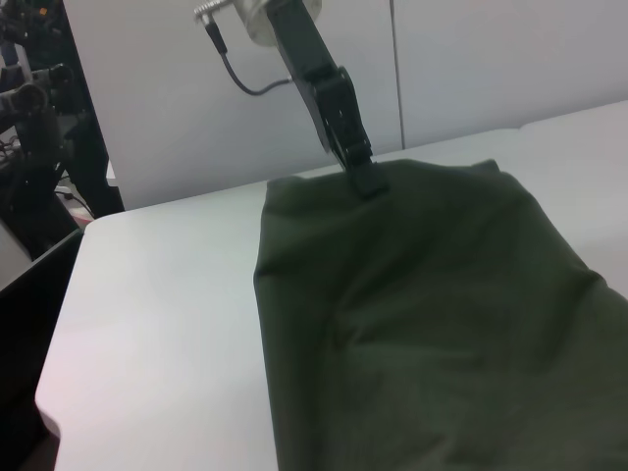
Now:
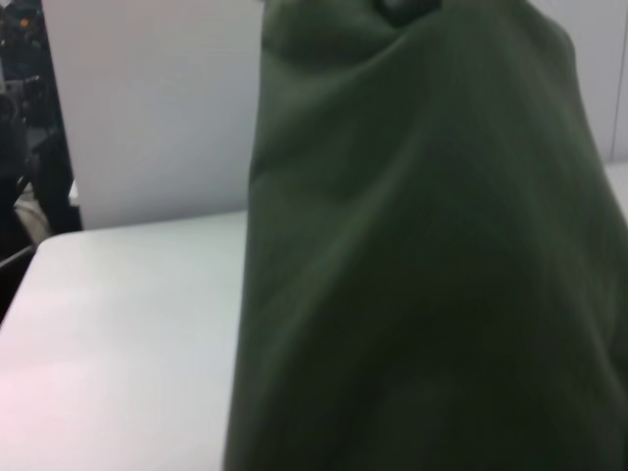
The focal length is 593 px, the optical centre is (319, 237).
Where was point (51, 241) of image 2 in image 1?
[96, 223]
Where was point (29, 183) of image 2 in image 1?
[65, 170]
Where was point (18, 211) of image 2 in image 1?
[59, 196]
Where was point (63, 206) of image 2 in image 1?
[101, 187]
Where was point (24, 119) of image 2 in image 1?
[53, 107]
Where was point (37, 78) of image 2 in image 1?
[62, 65]
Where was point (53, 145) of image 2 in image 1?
[85, 129]
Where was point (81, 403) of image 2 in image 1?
[142, 365]
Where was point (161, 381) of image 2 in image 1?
[211, 340]
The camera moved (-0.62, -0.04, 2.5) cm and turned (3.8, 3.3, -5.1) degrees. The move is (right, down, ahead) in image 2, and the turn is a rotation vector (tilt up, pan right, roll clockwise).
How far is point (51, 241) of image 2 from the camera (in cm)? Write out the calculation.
Same point in image 1: (96, 223)
Lens distortion: small
Corrected for the turn = (96, 223) rotated by (-3.8, -3.3, 5.1) degrees = (57, 241)
Disparity in x = 57 − 51 = 6 px, too small to triangulate
Estimated depth ≈ 70.5 cm
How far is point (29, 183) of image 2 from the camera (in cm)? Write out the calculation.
Same point in image 1: (65, 170)
Lens distortion: small
Corrected for the turn = (65, 170) rotated by (-3.8, -3.3, 5.1) degrees = (31, 184)
Disparity in x = 31 − 29 = 2 px, too small to triangulate
Estimated depth ≈ 177.6 cm
